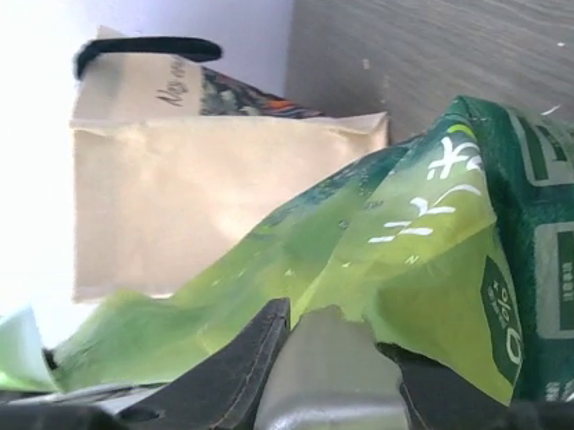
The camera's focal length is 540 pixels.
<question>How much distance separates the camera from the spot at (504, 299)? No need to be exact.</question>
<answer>About 0.14 meters.</answer>
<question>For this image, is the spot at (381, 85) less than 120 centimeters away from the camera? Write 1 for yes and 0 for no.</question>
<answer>1</answer>
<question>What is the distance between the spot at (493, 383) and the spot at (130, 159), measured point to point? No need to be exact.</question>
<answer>About 0.38 meters.</answer>
